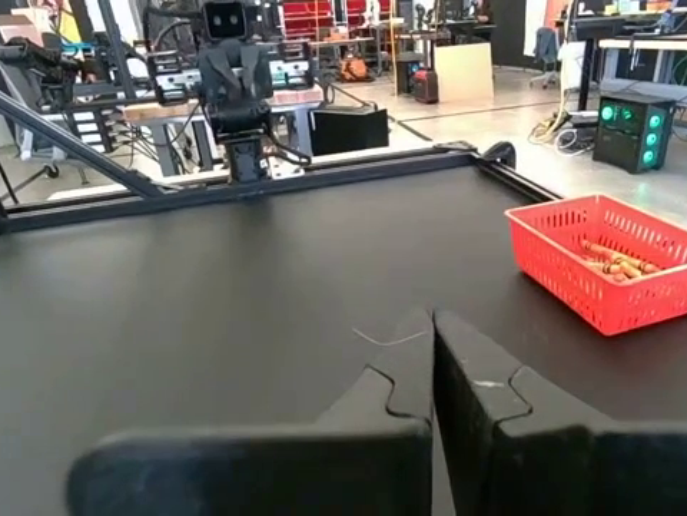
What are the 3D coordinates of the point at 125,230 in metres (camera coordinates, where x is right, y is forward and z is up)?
(-0.294, 0.659, 0.038)

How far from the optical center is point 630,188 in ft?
8.736

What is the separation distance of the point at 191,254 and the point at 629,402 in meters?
0.462

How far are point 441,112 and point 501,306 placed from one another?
4.745 m

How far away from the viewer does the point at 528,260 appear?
1.342 ft

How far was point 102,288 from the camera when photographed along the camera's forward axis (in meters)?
0.505

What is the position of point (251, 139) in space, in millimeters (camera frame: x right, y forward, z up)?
(-135, 704, 175)

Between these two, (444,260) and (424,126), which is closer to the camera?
(444,260)

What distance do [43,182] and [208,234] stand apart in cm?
358.1

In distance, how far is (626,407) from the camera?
273 millimetres

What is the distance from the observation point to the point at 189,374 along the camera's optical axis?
359 mm

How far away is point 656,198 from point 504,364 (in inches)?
118.31

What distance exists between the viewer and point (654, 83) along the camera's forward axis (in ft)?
9.911

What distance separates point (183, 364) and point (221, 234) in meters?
0.258

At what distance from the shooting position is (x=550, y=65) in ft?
16.325

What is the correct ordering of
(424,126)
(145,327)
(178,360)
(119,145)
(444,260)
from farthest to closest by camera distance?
1. (424,126)
2. (119,145)
3. (444,260)
4. (145,327)
5. (178,360)

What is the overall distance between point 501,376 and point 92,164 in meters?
0.723

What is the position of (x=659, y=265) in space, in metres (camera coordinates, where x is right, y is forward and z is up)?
(0.271, 0.375, -0.007)

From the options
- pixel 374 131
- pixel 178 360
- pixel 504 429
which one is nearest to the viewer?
pixel 504 429

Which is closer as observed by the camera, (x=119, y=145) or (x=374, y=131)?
(x=119, y=145)

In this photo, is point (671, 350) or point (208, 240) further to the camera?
point (208, 240)

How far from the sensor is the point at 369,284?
17.58 inches

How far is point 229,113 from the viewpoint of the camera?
2.206 feet
